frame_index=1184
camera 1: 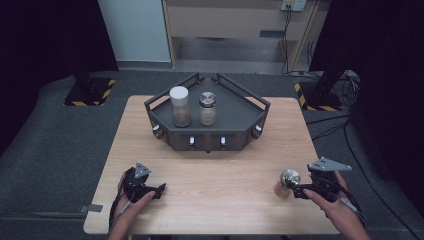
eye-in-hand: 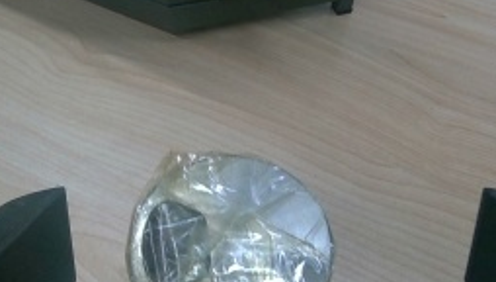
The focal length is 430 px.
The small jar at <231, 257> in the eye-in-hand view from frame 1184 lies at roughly 3.9 inches from the camera.
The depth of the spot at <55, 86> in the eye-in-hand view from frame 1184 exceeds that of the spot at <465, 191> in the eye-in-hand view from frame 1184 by 1.3 inches.
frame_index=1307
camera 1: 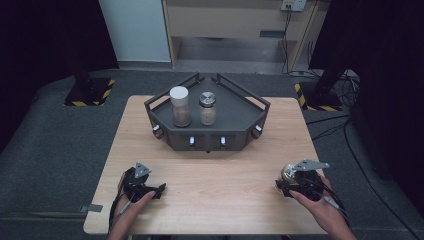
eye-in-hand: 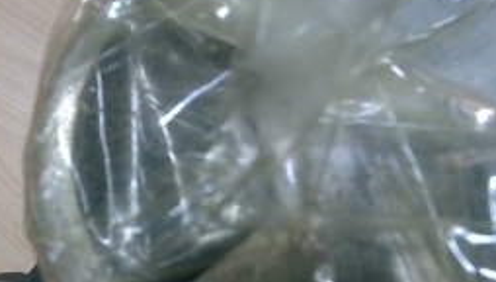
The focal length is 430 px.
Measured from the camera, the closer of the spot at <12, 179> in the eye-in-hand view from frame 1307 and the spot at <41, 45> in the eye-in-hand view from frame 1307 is the spot at <12, 179> in the eye-in-hand view from frame 1307.
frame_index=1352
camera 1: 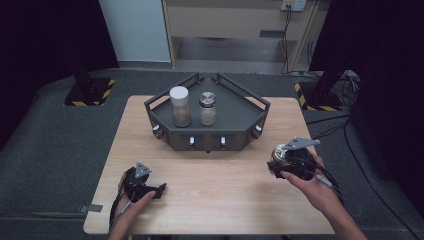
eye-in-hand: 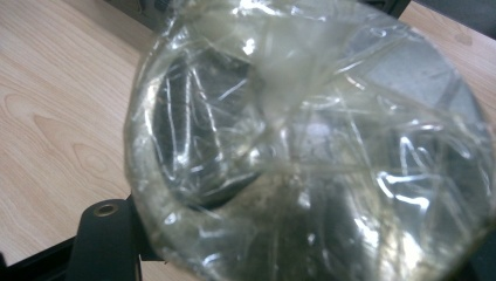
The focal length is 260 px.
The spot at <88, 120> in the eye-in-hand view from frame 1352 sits 9.8 inches from the camera.
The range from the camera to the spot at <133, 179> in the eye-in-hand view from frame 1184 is 8.9 inches.
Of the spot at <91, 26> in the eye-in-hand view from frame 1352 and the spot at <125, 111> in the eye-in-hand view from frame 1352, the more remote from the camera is the spot at <91, 26> in the eye-in-hand view from frame 1352.
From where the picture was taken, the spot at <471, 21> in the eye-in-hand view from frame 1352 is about 60.8 inches away.
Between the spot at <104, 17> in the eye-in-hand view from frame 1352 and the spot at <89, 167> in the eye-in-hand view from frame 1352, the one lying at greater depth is the spot at <104, 17> in the eye-in-hand view from frame 1352.
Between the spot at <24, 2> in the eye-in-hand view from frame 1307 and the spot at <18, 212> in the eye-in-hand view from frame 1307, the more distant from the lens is the spot at <24, 2> in the eye-in-hand view from frame 1307.
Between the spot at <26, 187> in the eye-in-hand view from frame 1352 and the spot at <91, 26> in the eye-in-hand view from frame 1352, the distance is 7.7 inches.
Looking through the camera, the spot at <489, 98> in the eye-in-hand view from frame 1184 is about 10.6 inches away.
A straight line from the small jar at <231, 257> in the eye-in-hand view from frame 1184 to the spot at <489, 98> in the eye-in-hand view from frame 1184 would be 9.3 inches long.
